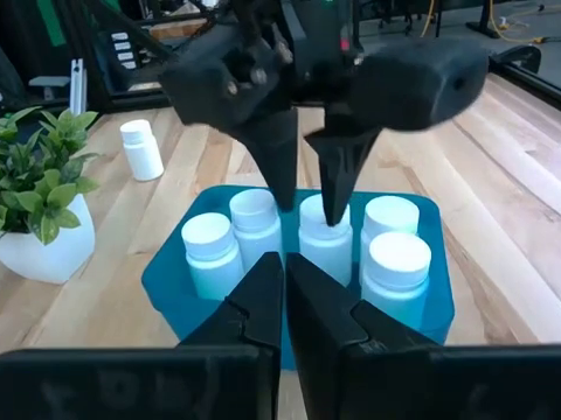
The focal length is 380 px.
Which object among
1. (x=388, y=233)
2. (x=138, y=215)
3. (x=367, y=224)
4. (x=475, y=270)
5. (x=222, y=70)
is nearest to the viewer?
(x=222, y=70)

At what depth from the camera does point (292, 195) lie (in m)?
0.285

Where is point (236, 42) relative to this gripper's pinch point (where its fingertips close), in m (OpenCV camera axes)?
(-0.023, -0.094, 0.061)

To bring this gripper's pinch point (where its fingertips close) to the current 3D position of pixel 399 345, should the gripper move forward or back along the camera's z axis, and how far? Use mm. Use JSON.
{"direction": "back", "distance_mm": 50}

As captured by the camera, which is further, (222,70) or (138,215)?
(138,215)

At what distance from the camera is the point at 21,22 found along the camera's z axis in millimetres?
2696

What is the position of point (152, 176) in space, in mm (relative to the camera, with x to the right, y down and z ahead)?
(-165, -43, 480)

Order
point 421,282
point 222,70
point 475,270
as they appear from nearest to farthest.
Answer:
1. point 222,70
2. point 421,282
3. point 475,270

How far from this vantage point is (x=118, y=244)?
0.377 meters

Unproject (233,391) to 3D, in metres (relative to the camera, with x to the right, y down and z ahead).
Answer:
(-0.004, 0.016, 0.034)

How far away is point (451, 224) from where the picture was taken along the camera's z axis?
361 mm

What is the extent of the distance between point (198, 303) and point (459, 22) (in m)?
5.054

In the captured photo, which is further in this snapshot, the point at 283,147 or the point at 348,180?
the point at 283,147

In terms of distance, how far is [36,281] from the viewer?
0.339 meters

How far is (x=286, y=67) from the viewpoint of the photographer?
19.2cm

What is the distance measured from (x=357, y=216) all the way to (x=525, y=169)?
0.242 m

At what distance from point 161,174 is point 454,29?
14.926ft

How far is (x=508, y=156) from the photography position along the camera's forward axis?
1.476 ft

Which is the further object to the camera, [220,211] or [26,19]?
[26,19]

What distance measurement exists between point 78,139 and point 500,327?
35.1 centimetres

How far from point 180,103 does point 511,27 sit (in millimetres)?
4819

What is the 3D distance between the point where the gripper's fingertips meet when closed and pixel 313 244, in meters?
0.162

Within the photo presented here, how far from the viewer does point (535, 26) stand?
12.818ft

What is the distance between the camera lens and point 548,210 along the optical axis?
36.6 cm

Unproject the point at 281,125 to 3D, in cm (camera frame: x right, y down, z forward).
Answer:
(0.0, -5.9, 26.3)

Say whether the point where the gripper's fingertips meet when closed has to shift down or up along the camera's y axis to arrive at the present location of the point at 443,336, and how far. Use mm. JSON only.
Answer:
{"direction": "down", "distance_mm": 48}

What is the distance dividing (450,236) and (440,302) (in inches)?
5.81
